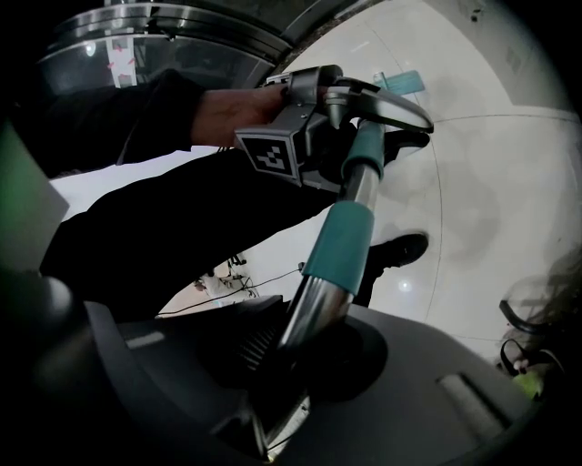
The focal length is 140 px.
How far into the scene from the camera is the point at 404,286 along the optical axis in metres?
0.439

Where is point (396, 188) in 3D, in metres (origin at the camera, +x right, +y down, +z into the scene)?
(0.396, -0.162, 0.436)

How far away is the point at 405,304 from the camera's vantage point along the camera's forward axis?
0.438 metres

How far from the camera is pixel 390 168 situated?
1.435ft

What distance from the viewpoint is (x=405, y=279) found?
434 mm

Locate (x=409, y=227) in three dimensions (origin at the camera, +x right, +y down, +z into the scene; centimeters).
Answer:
(43.6, -1.7, 41.6)

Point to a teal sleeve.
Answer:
(341, 246)

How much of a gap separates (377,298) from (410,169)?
550 mm

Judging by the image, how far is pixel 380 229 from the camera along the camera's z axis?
0.506 meters

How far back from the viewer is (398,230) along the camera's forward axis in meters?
0.450

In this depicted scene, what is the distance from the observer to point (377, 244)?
0.521 m

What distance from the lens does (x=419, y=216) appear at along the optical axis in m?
0.384

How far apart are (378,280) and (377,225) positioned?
0.241 m
